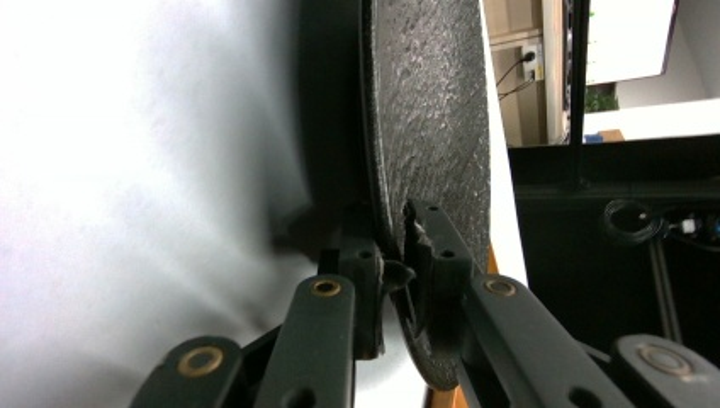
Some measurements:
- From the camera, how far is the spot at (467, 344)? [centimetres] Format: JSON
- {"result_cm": 7.2}
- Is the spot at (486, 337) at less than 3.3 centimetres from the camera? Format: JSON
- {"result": false}
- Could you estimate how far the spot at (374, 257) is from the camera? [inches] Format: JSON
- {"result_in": 3.1}
